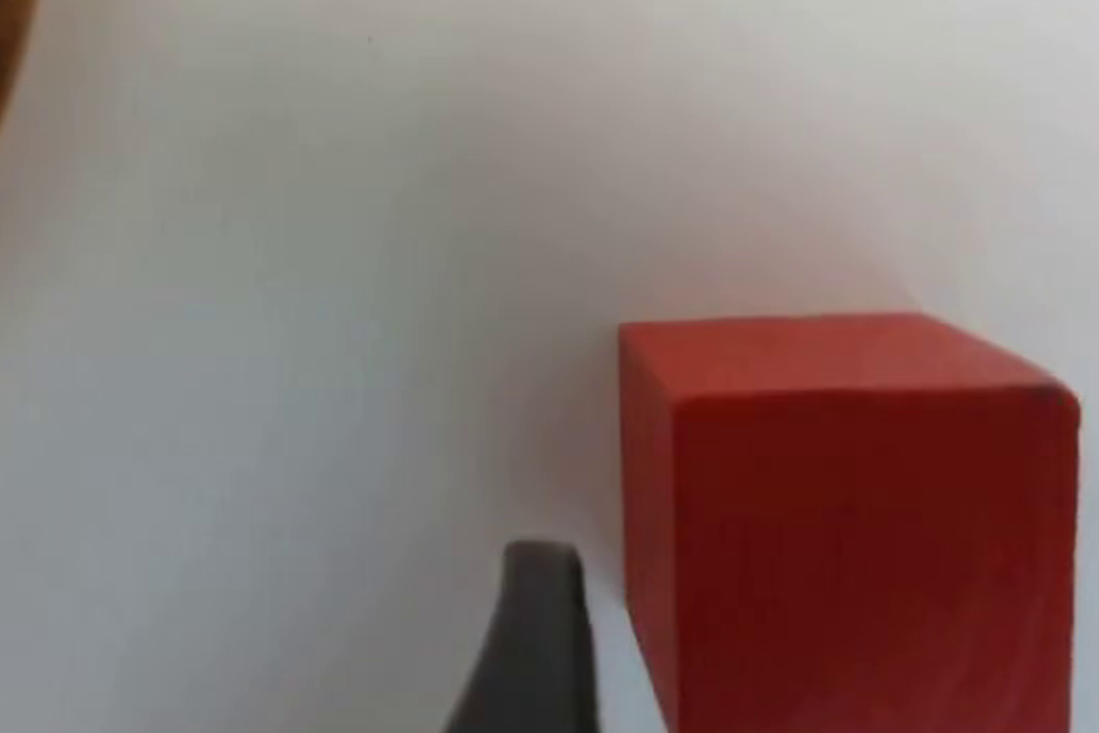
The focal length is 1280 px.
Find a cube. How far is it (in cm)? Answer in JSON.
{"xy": [852, 530], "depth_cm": 15.0}
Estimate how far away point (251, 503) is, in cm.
20.4
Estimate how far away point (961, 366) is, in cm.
15.9
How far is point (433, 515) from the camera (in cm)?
20.3
